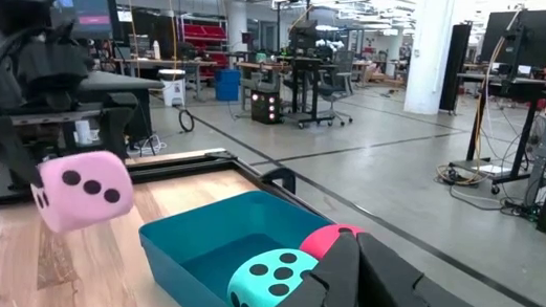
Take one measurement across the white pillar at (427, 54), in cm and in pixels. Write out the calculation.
Physical span ≈ 54.4 cm
Edges: (412, 53), (446, 57)
Span in pixels = √((446 − 412)² + (57 − 53)²) = 34 px
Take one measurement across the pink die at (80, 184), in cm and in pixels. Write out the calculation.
Physical span ≈ 7.9 cm
Edges: (73, 155), (92, 225)
Span in pixels = √((92 − 73)² + (225 − 155)²) = 73 px
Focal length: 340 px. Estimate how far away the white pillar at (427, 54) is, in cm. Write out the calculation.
Distance = focal length × physical span ÷ span in pixels = 340 × 54.4 ÷ 34 = 544.0 cm
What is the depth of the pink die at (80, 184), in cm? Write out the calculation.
Distance = focal length × physical span ÷ span in pixels = 340 × 7.9 ÷ 73 = 36.8 cm
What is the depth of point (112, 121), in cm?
42.5
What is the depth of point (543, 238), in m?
2.327
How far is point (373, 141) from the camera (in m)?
4.389
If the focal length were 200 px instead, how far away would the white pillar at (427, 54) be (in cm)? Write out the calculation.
Distance = focal length × physical span ÷ span in pixels = 200 × 54.4 ÷ 34 = 320.0 cm
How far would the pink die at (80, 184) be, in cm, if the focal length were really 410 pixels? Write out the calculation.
Distance = focal length × physical span ÷ span in pixels = 410 × 7.9 ÷ 73 = 44.4 cm
